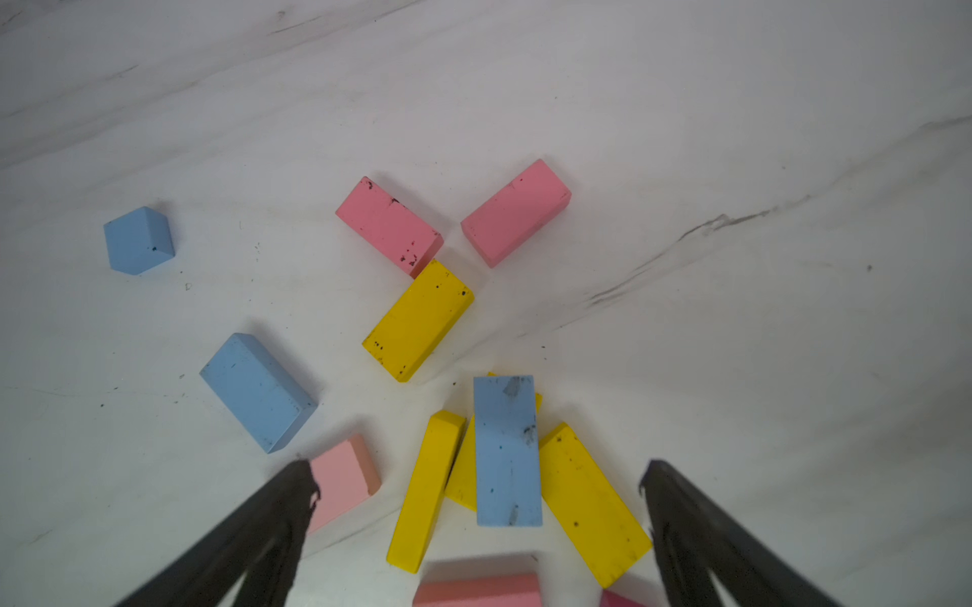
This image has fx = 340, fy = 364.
distance from fingertips to the pink block near (379, 218): 152 millimeters.
the blue block near (268, 401) lateral side vs the fingertips: Left.
required lateral move for the yellow block near (423, 314): Left.
remaining gripper advance to the blue block near (268, 401): 77 millimeters.
the yellow block near (423, 314) distance along gripper axis: 100 millimeters.
